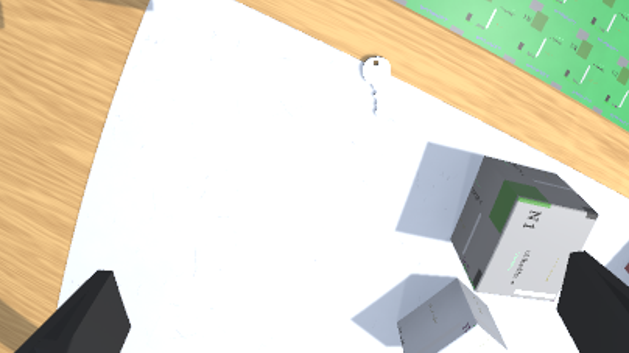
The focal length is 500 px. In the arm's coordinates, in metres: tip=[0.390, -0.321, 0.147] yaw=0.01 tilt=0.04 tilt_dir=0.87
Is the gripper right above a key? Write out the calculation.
Key: at (379, 81)
Where the gripper would land: (324, 74)
Gap right in the image ≈ 0.035 m
Gap up in the image ≈ -0.005 m
Image right, in the arm's axes = (cos(yaw), sin(yaw)) = (cos(0.01), sin(0.01)) = (1.000, 0.010)
Image up, in the arm's axes = (-sin(yaw), cos(yaw)) = (-0.010, 1.000)
Move = gap right · image right + gap up · image up = 0.035 · (1.000, 0.010) + (-0.005) · (-0.010, 1.000) = (0.035, -0.005) m
New position = tip + move = (0.390, -0.321) + (0.035, -0.005) = (0.425, -0.326) m
Distance to move = √(0.035² + (-0.005)²) = 0.035 m
Lined up (within 0.02 m)? 0.035 ≥ 0.02, so no
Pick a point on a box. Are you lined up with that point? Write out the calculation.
Box: at (520, 230)
Where the gripper would land: (324, 74)
Gap right in the image ≈ 0.117 m
Gap up in the image ≈ -0.088 m
Image right, in the arm's axes = (cos(yaw), sin(yaw)) = (cos(0.01), sin(0.01)) = (1.000, 0.010)
Image up, in the arm's axes = (-sin(yaw), cos(yaw)) = (-0.010, 1.000)
Move = gap right · image right + gap up · image up = 0.117 · (1.000, 0.010) + (-0.088) · (-0.010, 1.000) = (0.118, -0.087) m
New position = tip + move = (0.390, -0.321) + (0.118, -0.087) = (0.508, -0.408) m
Distance to move = √(0.118² + (-0.087)²) = 0.147 m
Lined up (within 0.02 m)? 0.147 ≥ 0.02, so no
